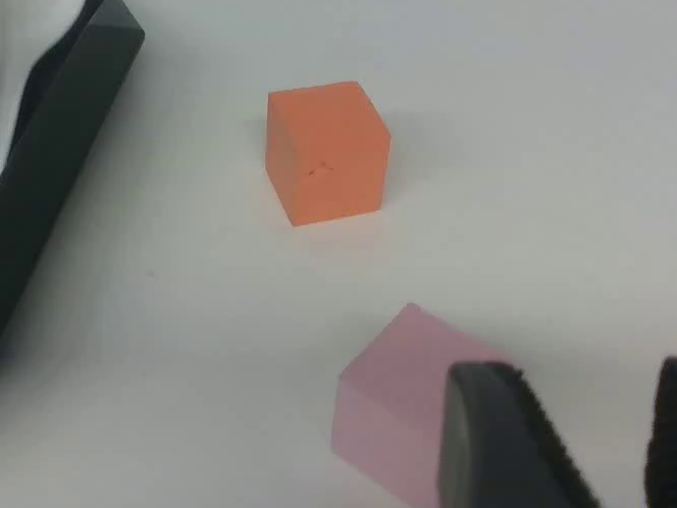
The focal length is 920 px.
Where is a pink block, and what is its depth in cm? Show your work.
Location: (386, 425)
Opposite edges: (372, 478), (454, 330)
Apparent span = √((454 - 372)² + (478 - 330)²) = 169 px
Real span ≈ 4.4 cm
Distance = focal length × real span / apparent span = 920 × 4.4 / 169 = 24.0 cm
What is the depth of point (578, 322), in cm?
28.7
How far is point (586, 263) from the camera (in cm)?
30.6
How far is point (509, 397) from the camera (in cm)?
9.9
